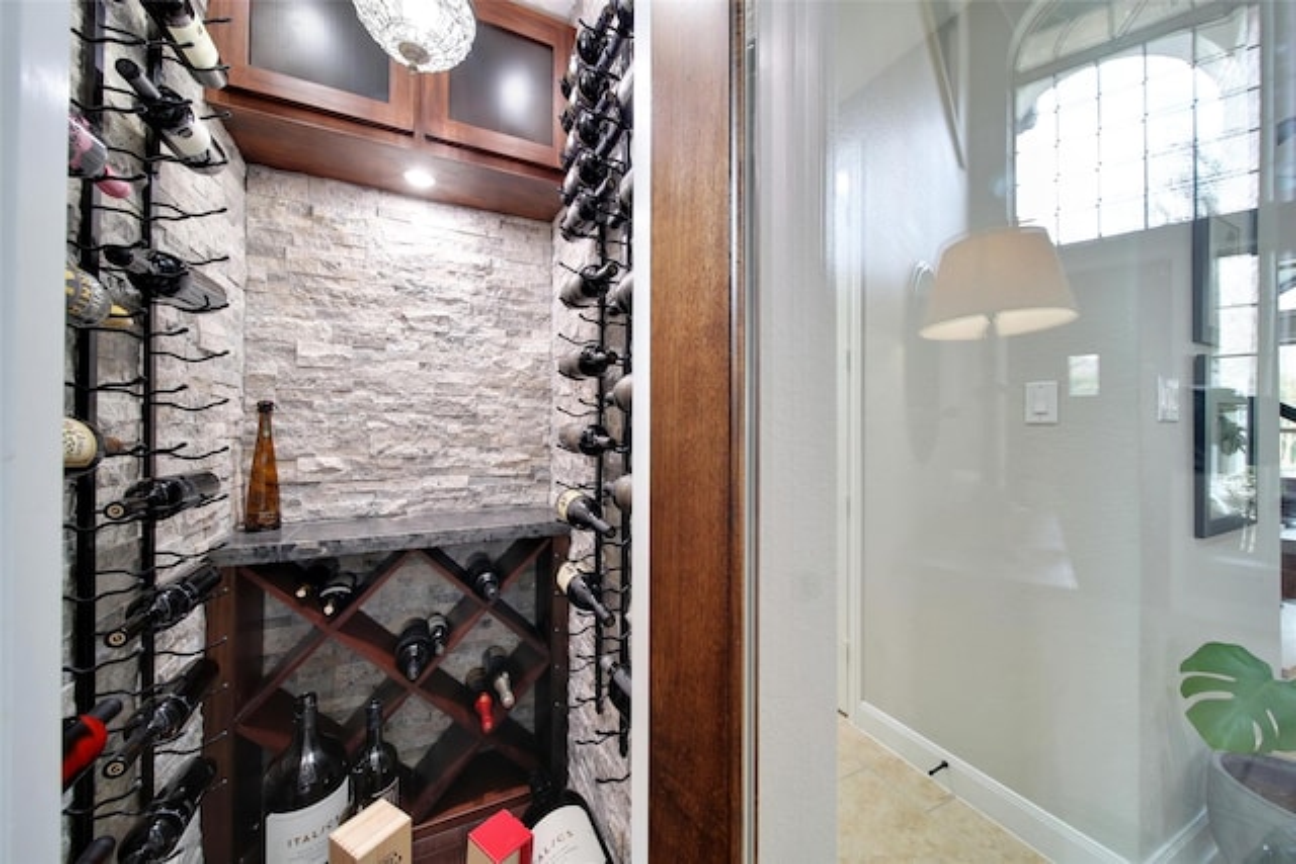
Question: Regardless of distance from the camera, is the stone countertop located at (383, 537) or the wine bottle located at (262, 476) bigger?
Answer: The stone countertop, in real size.

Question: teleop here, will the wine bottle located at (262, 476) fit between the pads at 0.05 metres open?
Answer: no

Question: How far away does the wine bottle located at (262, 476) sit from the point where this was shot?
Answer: Maybe 1.35 metres.

